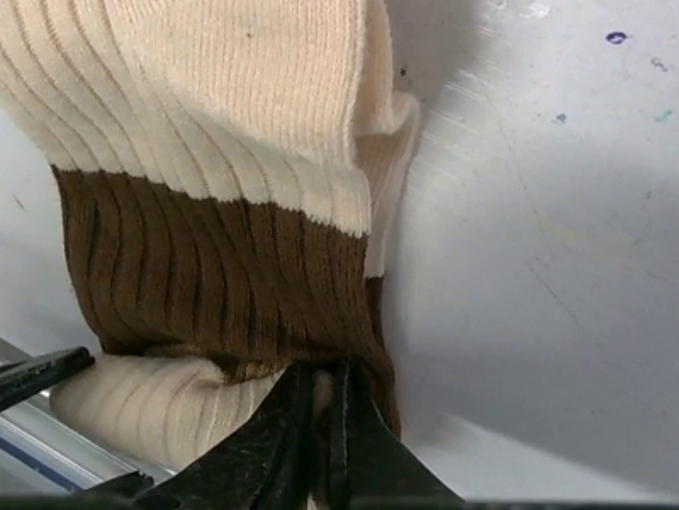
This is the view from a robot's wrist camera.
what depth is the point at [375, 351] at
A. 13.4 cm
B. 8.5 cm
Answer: A
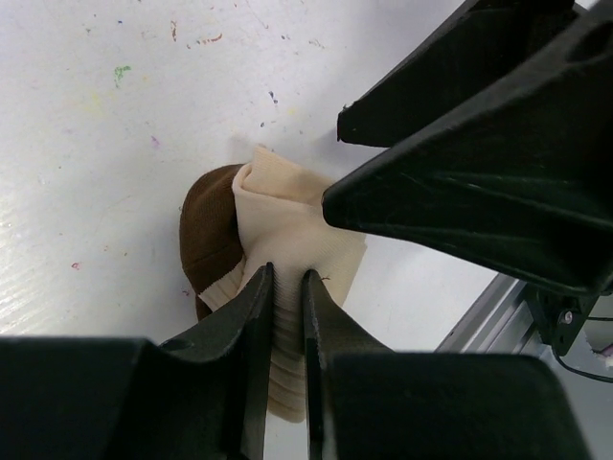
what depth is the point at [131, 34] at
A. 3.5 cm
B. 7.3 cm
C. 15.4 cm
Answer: C
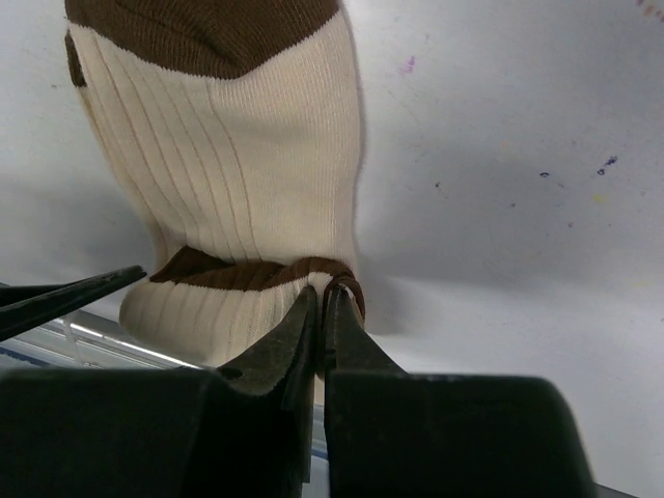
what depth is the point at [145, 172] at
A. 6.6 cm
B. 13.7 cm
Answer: B
